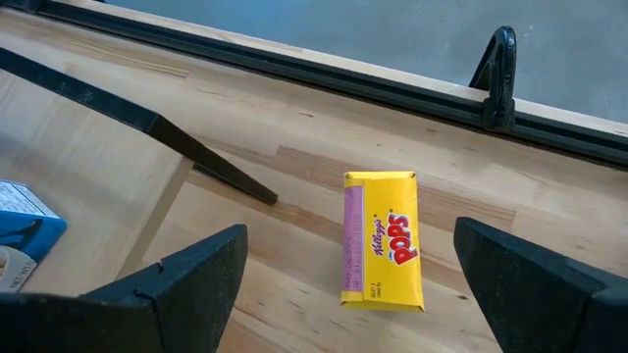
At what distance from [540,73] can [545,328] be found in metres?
1.46

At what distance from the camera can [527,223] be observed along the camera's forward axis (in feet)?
0.89

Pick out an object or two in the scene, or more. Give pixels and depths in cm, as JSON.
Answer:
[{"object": "yellow box", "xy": [382, 240], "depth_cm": 16.4}]

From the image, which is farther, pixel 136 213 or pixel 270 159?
pixel 270 159

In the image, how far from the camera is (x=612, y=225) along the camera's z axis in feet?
0.85

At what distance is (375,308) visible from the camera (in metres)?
0.17

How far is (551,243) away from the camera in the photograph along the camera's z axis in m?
0.26

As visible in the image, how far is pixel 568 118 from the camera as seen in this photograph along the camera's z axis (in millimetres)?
272

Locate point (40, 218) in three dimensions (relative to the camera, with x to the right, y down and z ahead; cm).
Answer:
(-14.4, 2.1, 16.2)

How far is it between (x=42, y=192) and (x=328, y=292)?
0.22 metres

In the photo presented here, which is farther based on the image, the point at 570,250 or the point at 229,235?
the point at 570,250

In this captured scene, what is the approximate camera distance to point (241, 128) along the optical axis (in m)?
0.35

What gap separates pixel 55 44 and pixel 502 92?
1.853ft

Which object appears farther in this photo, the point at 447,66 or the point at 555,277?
the point at 447,66

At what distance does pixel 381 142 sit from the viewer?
12.37 inches

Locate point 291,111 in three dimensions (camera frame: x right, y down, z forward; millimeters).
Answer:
(-30, -71, 342)

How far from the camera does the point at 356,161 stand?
0.31 metres

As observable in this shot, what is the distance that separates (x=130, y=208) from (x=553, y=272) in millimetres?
186
